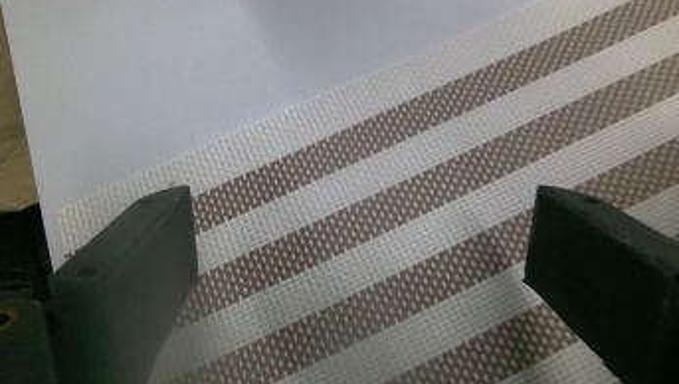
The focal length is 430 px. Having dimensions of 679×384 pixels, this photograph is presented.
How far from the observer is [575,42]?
0.15 meters

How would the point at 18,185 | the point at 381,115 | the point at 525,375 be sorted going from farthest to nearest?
the point at 18,185
the point at 381,115
the point at 525,375

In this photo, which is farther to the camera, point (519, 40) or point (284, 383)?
point (519, 40)

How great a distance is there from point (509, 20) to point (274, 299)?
12.3 cm

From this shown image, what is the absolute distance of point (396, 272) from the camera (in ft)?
0.41

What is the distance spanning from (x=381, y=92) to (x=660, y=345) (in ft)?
0.33

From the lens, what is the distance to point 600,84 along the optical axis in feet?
0.46

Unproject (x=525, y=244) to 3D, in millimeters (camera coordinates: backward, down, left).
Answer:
(-125, 15, -53)

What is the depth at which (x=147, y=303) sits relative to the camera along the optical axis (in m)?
0.07

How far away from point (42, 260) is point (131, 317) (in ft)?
0.70

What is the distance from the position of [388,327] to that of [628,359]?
0.06 metres

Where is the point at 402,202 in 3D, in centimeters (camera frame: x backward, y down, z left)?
(-13.0, 0.3, -1.9)

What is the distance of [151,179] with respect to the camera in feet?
0.45

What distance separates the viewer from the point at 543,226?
0.09 meters

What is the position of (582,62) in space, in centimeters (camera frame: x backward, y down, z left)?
(-14.4, -4.3, -8.0)

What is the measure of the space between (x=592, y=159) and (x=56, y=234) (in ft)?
0.55

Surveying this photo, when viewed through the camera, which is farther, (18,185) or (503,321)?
(18,185)

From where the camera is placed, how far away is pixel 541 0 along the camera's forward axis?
0.503 feet

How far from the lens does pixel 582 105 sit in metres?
0.14

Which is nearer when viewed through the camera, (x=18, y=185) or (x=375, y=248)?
(x=375, y=248)

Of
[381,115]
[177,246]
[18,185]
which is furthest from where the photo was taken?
[18,185]

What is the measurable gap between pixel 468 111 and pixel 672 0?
0.08 m

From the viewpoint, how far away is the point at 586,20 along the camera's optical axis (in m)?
0.15
